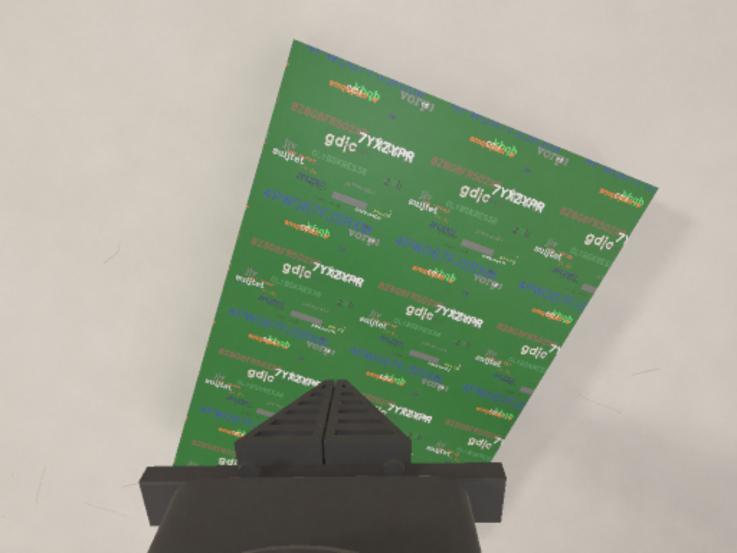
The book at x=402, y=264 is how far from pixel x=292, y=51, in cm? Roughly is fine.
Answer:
9 centimetres
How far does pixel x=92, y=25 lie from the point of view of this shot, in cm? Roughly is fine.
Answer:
20 centimetres
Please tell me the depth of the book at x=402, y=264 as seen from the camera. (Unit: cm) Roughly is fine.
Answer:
21 centimetres
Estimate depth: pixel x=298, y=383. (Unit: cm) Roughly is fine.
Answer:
23 centimetres
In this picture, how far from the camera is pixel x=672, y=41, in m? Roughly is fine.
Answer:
0.20 metres
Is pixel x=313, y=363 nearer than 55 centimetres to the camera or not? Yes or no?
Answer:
yes
